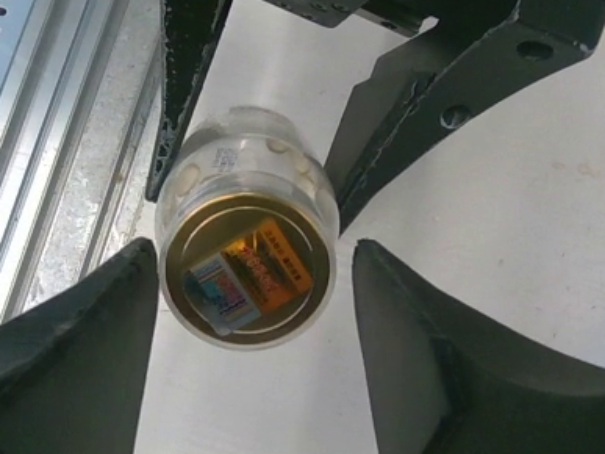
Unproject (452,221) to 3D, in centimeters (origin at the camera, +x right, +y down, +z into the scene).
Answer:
(7.1, -0.3, 29.6)

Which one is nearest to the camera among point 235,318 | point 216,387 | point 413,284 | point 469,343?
point 469,343

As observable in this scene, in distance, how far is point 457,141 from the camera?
0.982 ft

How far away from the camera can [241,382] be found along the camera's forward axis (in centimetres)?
28.5

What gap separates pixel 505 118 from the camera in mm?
301

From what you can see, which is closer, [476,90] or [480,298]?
[476,90]

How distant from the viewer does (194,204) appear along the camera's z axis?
0.445 feet

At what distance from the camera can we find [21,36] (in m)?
0.301

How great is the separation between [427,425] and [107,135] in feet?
0.813

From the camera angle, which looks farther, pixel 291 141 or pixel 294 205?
pixel 291 141

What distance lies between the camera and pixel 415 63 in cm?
17.2

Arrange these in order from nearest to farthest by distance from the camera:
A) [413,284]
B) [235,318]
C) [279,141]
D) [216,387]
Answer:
[413,284], [235,318], [279,141], [216,387]

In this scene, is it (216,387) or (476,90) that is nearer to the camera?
(476,90)

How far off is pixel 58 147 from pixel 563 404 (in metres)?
0.289

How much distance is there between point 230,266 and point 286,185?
0.025 meters

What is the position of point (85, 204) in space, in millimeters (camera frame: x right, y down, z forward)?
(-107, -11, 294)

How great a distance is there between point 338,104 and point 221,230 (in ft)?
0.600

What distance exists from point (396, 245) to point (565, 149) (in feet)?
0.312

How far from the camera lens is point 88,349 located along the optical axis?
90 mm

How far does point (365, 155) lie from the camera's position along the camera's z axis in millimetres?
181

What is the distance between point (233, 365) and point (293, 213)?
171 mm

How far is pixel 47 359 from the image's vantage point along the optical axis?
7.7 centimetres

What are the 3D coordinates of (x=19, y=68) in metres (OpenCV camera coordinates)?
(-0.146, -0.082, 0.299)
